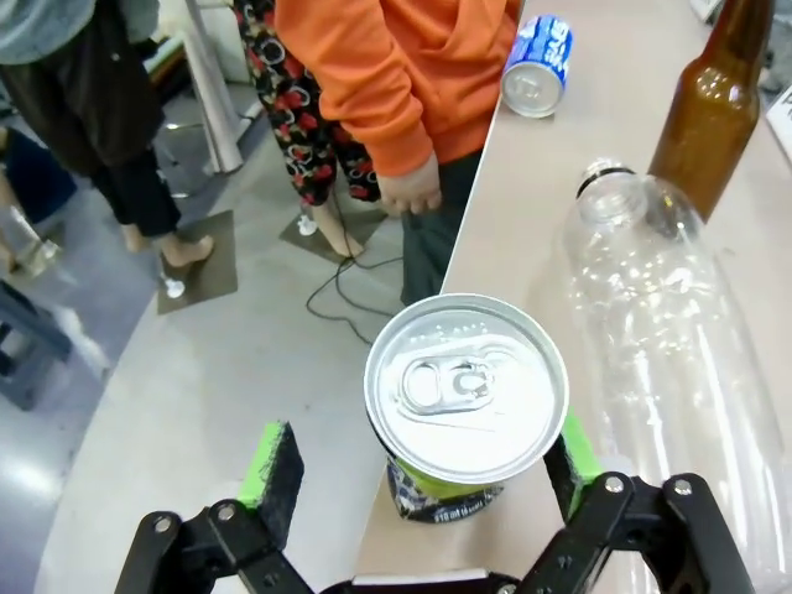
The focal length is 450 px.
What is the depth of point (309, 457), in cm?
105.7
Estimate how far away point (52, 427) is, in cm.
111.0
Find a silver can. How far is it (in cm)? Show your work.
Location: (467, 385)
Endpoints: (364, 382), (568, 396)
Size in pixels = sqrt((568 - 364)^2 + (396 - 382)^2) = 204 px
Actual size: about 5.1 cm
Depth = focal length * actual size / size in pixels = 450 * 5.1 / 204 = 11.2 cm
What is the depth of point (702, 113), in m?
0.186
